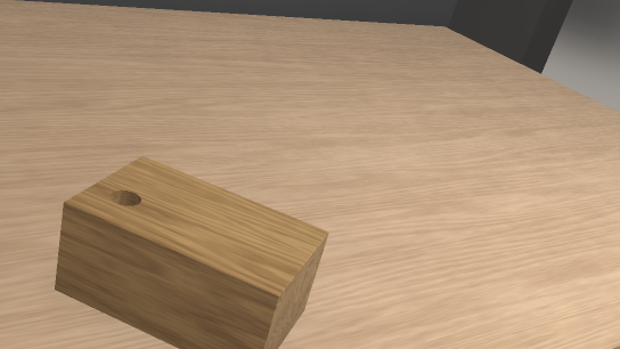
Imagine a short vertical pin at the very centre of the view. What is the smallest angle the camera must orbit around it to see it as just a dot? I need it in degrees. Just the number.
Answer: 66
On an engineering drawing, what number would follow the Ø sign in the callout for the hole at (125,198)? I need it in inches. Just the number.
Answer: 0.9
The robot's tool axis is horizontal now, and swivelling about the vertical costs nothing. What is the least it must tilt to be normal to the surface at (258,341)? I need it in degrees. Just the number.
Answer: 1
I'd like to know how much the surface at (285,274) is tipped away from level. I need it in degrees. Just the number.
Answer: 1
